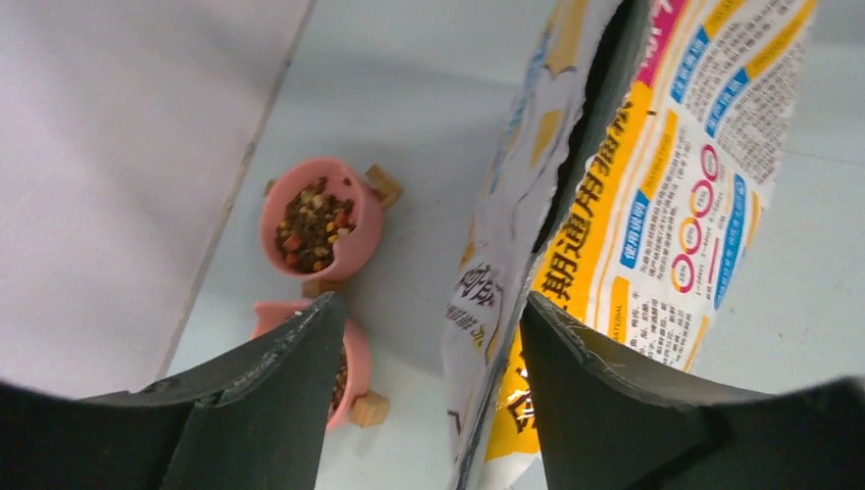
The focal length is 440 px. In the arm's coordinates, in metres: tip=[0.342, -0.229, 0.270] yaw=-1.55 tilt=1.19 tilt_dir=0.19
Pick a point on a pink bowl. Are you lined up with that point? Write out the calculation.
Pink bowl: at (355, 245)
Spot straight below the gripper: (485, 321)
Gap right in the image ≈ -0.167 m
Gap up in the image ≈ 0.093 m
Image right, in the arm's axes = (cos(yaw), sin(yaw)) = (cos(-1.55), sin(-1.55)) = (0.021, -1.000)
Image up, in the arm's axes = (-sin(yaw), cos(yaw)) = (1.000, 0.021)
Move = gap right × image right + gap up × image up = -0.167 × (0.021, -1.000) + 0.093 × (1.000, 0.021) = (0.089, 0.169) m
New position = tip + move = (0.342, -0.229) + (0.089, 0.169) = (0.431, -0.060) m
Length of the move = √(0.089² + 0.169²) = 0.191 m
Lined up (within 0.02 m)? 0.191 ≥ 0.02, so no
